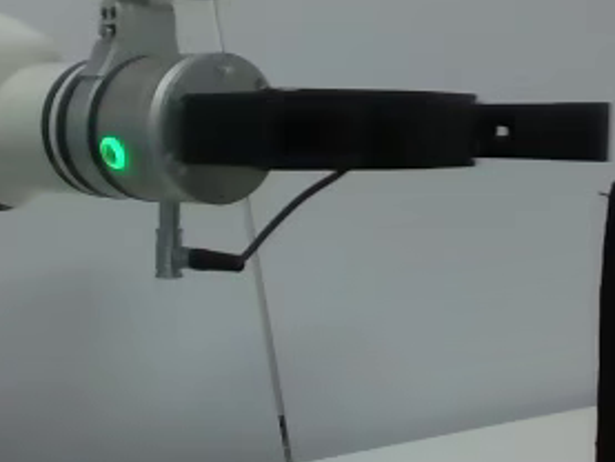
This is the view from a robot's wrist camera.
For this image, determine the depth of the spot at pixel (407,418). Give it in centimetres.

Roughly 84.1 centimetres from the viewpoint.

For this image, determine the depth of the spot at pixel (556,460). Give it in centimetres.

Roughly 75.2 centimetres from the viewpoint.

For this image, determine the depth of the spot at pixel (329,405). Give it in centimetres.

Roughly 83.3 centimetres from the viewpoint.

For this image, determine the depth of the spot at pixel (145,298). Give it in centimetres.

Roughly 81.6 centimetres from the viewpoint.

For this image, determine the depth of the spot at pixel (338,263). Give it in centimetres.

Roughly 82.6 centimetres from the viewpoint.

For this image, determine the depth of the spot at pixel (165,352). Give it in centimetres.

Roughly 82.1 centimetres from the viewpoint.

